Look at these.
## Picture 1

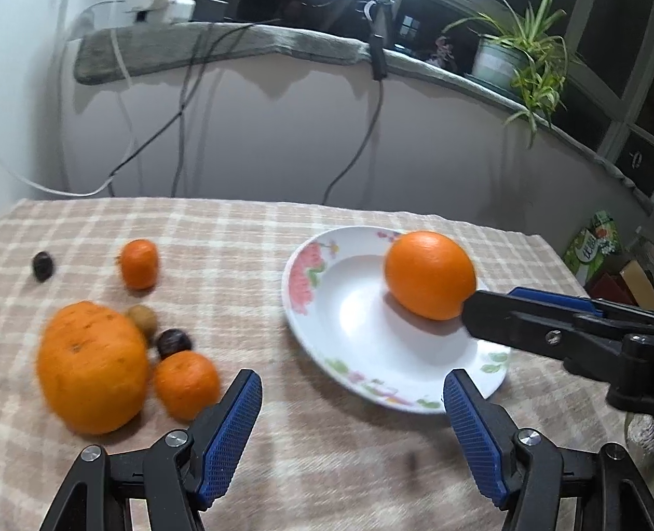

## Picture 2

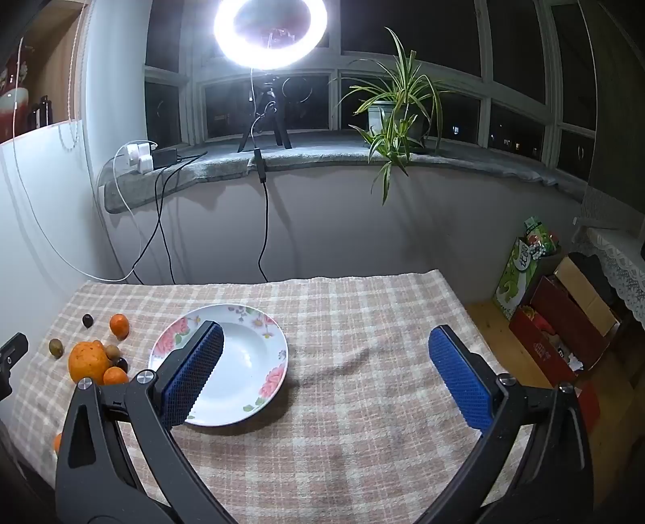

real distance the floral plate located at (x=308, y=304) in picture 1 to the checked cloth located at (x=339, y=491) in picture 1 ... 0.121 m
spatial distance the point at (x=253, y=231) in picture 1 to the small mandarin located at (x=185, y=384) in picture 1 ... 0.183 m
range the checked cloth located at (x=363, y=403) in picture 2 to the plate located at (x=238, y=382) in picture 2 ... 0.143 m
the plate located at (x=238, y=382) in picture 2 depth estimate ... 0.248 m
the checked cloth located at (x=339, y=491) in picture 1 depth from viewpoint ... 0.140 m
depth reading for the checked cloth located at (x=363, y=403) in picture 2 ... 0.231 m
